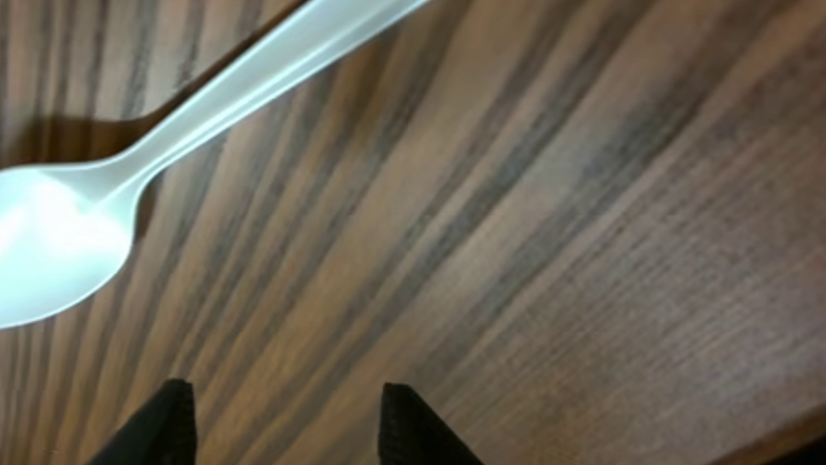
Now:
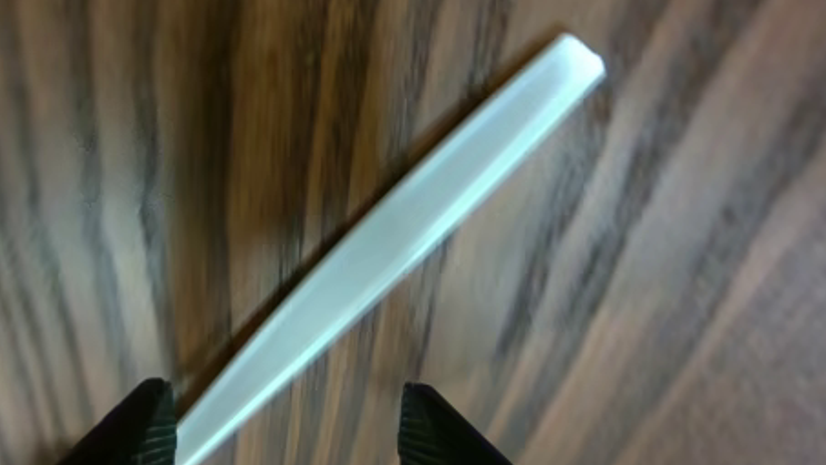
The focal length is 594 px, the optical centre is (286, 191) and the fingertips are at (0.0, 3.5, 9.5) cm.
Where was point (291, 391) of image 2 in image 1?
[256, 118]
